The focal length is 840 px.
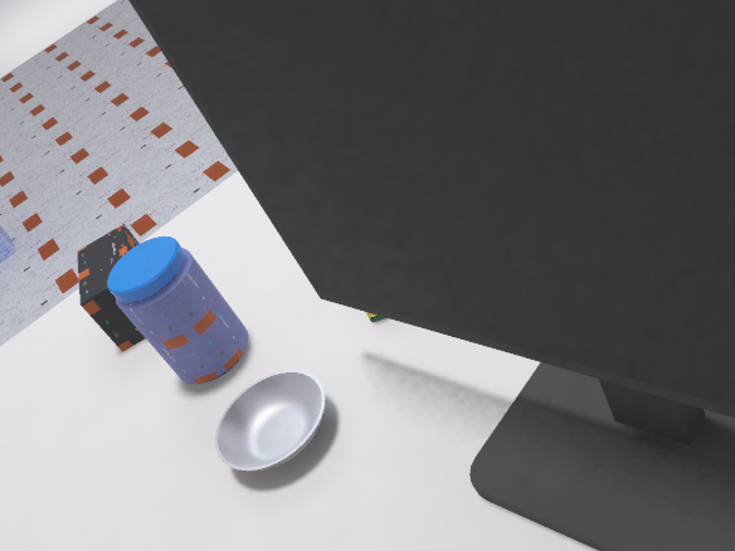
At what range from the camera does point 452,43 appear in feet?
1.337

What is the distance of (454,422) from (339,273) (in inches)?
5.93

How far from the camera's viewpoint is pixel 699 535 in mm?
511

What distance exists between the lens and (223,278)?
973mm

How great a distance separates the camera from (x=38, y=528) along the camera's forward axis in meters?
0.789

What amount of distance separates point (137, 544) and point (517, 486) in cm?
34.0

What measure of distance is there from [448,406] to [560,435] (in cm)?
10.8

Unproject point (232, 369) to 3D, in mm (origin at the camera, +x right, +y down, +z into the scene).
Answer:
(-136, 94, 842)

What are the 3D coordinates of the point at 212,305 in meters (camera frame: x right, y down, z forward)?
(-0.150, 0.028, 0.810)

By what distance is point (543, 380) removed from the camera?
0.650m

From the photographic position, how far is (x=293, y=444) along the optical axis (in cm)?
72.2

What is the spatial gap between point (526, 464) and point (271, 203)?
27.6 cm

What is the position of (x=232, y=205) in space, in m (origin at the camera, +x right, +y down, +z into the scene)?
(-0.175, -0.090, 1.092)

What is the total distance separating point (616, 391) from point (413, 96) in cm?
25.2

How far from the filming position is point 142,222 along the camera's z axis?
8.884ft

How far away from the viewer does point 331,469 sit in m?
0.689

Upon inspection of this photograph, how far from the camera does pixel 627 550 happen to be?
0.523 metres
